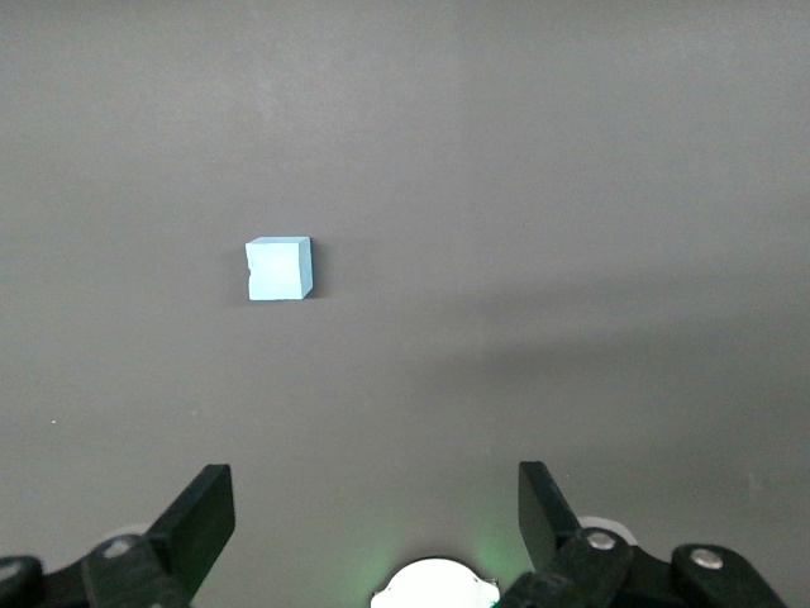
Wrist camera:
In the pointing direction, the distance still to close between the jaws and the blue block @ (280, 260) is 364 mm.
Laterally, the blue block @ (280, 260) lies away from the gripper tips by 127 mm left.
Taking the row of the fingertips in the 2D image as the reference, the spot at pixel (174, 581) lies below it.
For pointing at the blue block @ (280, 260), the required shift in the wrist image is up.
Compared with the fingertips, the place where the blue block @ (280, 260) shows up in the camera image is higher.
